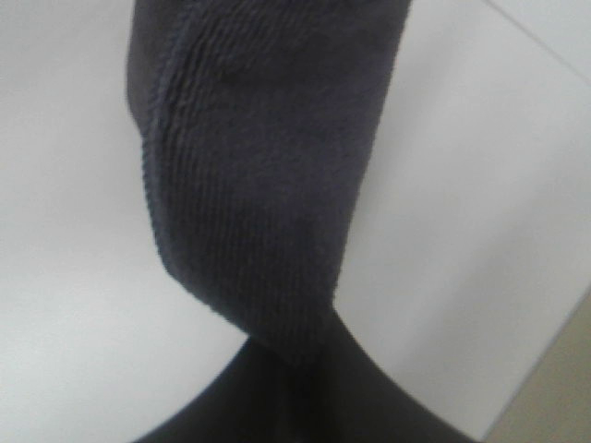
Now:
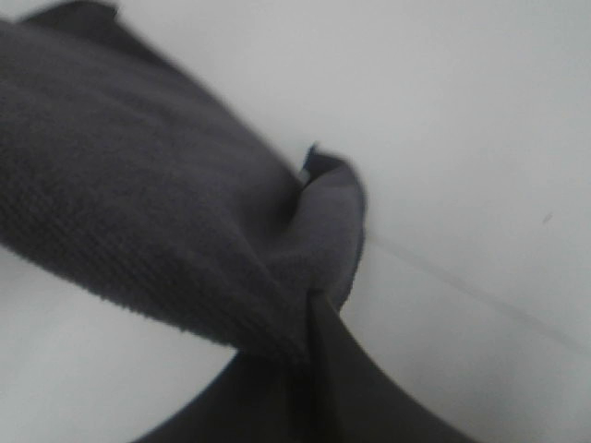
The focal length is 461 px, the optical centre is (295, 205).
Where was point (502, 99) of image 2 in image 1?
out of view
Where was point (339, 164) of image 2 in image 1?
out of view
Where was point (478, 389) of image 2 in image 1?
out of view
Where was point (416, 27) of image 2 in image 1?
out of view
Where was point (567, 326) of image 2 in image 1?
out of view
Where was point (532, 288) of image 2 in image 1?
out of view
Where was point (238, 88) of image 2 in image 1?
out of view
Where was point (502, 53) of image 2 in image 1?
out of view
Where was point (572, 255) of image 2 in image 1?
out of view
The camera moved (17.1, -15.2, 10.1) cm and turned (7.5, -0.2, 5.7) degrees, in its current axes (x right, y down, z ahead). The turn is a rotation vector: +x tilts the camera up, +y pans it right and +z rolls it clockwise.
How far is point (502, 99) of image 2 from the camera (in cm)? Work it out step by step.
Same point in image 1: out of view, so can't triangulate
Estimated depth ≈ 45.8 cm
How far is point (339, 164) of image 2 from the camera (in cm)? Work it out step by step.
Same point in image 1: out of view, so can't triangulate
Estimated depth ≈ 39.9 cm
